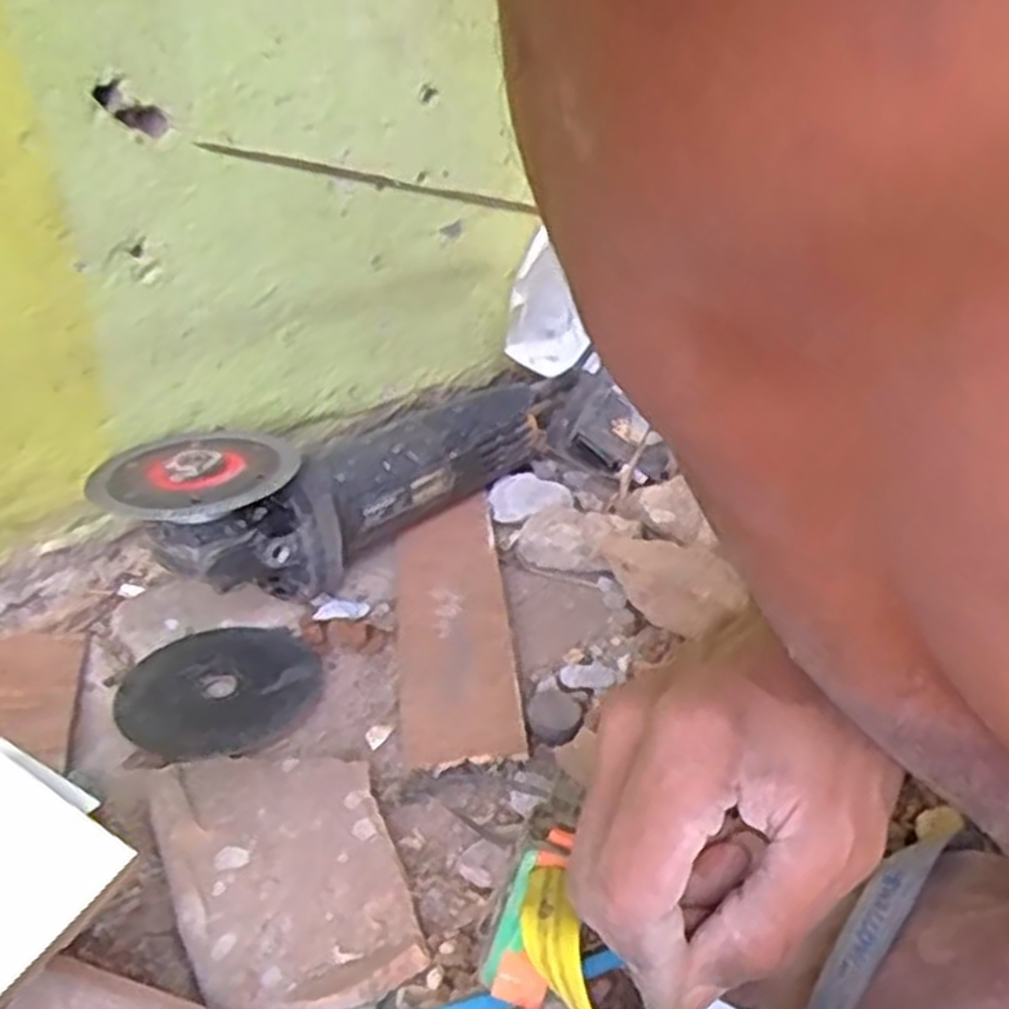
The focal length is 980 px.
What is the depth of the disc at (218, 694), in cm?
49.8
